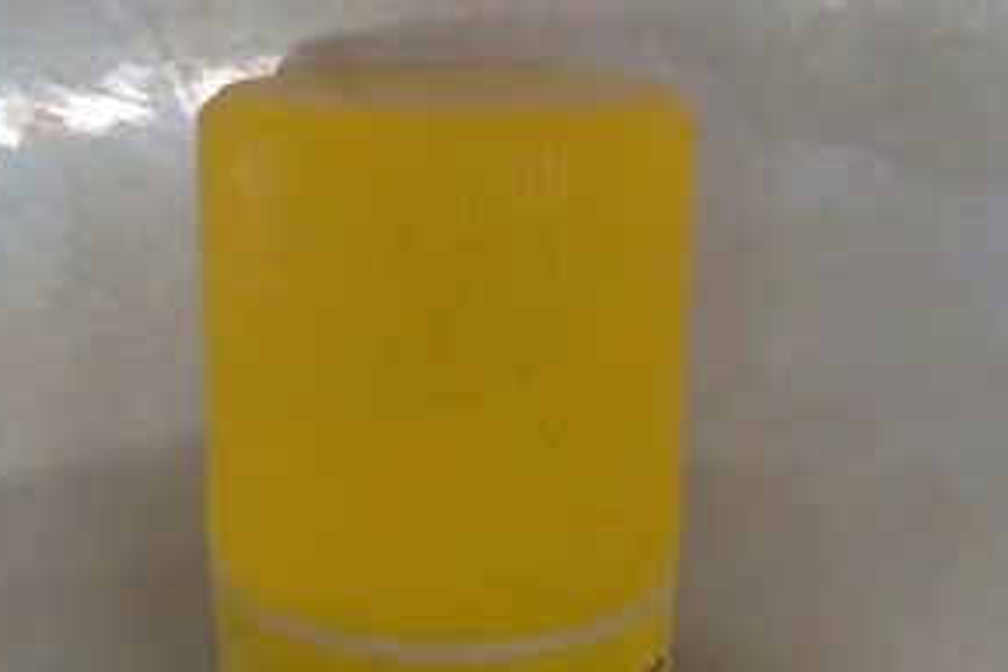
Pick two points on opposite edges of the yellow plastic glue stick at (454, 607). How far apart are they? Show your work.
Physical size ≈ 2.3 cm
Edge pixels: (218, 607), (670, 607)
Size in the image = 670 - 218 = 452 px
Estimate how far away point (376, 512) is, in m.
0.06
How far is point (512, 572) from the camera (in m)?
0.06
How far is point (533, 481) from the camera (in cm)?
6.3
